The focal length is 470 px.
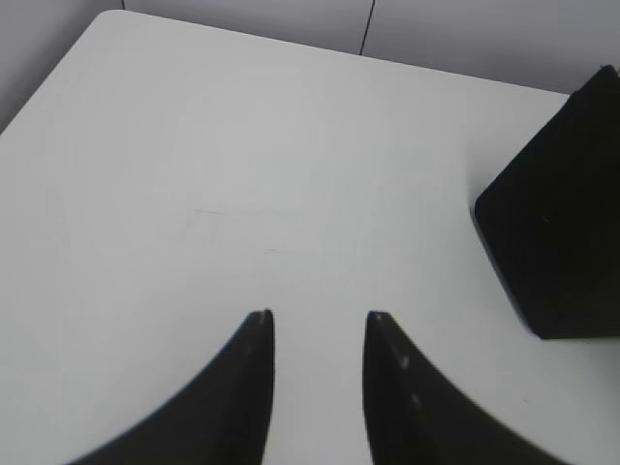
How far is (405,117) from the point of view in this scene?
0.57 m

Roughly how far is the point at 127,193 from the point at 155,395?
178 millimetres

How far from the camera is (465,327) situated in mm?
389

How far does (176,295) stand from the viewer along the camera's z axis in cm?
35.6

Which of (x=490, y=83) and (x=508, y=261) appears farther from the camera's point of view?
(x=490, y=83)

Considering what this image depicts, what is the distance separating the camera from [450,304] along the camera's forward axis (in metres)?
0.40

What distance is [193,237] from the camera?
0.39 m

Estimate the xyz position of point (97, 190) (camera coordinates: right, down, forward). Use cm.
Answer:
(-18.3, -2.4, 40.6)

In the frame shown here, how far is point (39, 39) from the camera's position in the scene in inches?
19.46

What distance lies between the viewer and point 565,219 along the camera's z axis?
0.35 meters

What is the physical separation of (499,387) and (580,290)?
0.09 m

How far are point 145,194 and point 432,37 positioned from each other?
18.74 inches

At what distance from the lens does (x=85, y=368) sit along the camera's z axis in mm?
309

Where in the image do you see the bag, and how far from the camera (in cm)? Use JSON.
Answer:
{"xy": [556, 232], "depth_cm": 36.1}

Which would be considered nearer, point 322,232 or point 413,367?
point 413,367

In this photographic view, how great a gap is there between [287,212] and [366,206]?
0.260ft

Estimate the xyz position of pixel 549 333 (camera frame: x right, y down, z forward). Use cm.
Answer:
(18.9, 9.2, 38.3)

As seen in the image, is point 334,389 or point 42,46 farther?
point 42,46
